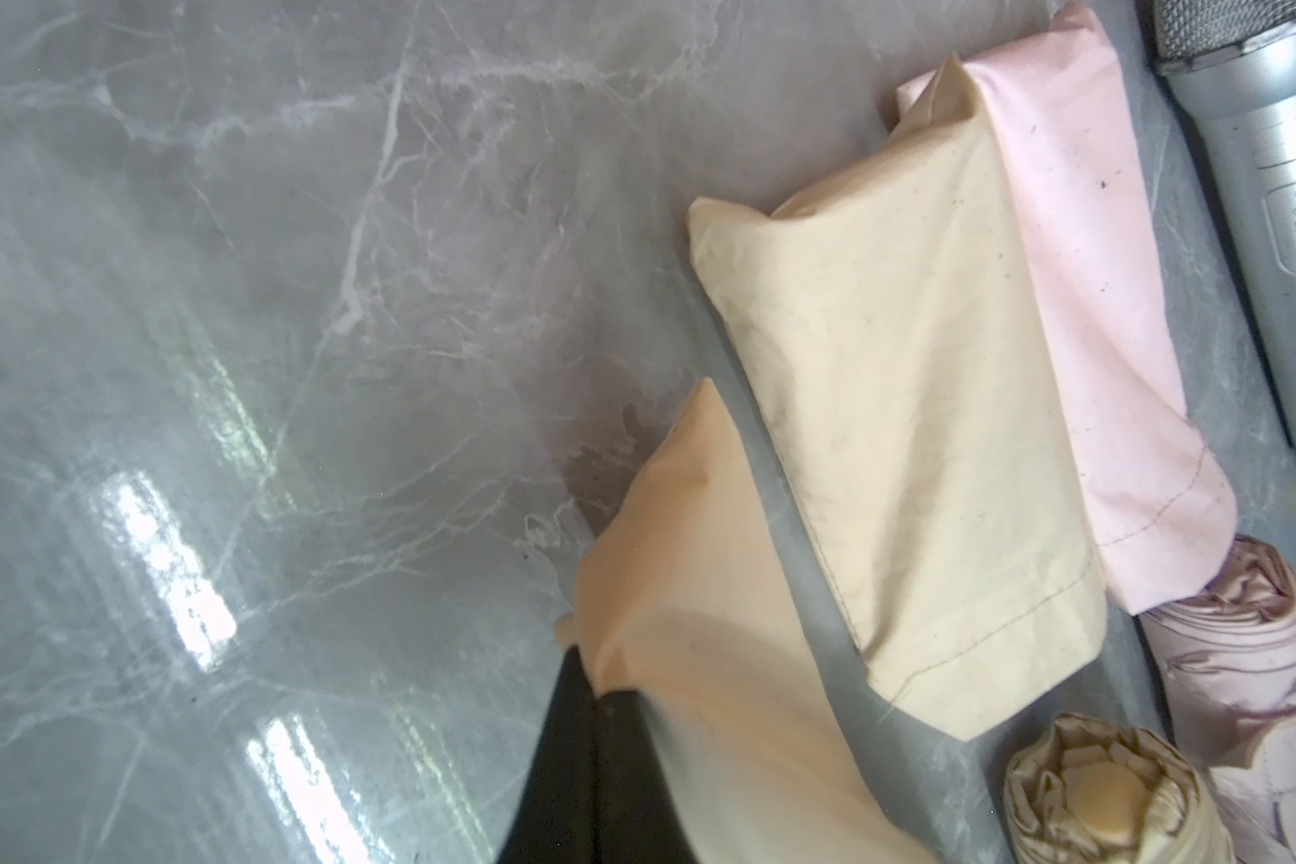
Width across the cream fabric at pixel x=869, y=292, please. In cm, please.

7.1

